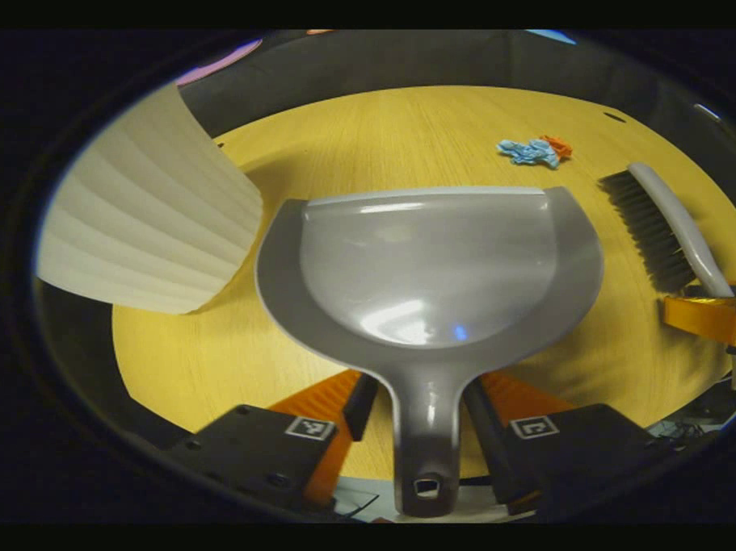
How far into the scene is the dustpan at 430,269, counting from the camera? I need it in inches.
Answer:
6
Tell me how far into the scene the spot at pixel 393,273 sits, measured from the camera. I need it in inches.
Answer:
6
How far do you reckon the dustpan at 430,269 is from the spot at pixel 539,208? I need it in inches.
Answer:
4
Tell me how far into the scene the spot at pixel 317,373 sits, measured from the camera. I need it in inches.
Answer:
6
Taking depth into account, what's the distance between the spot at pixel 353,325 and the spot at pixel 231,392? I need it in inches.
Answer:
5
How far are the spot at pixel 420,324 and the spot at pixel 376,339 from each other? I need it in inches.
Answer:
1
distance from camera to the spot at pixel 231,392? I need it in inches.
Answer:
6
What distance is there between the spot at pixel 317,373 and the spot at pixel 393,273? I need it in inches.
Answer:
3
